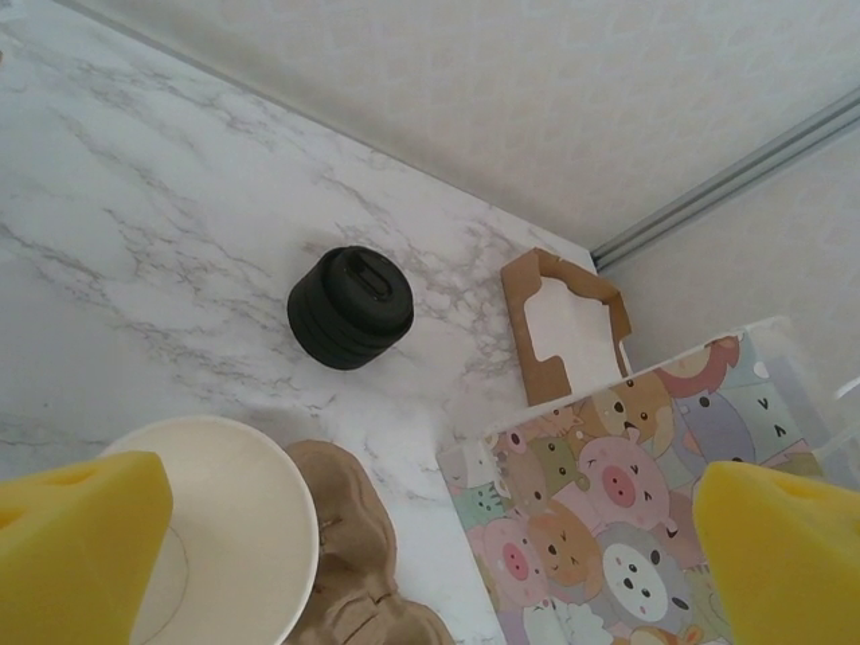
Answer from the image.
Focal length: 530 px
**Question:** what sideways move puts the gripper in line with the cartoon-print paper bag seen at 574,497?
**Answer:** Right by 0.097 metres.

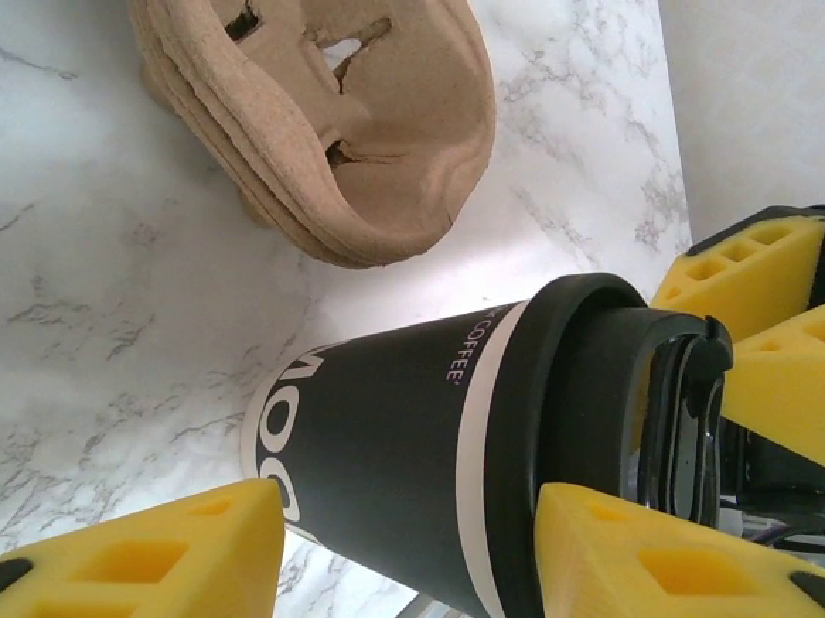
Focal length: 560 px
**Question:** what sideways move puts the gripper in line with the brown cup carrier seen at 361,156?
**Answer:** Left by 0.018 metres.

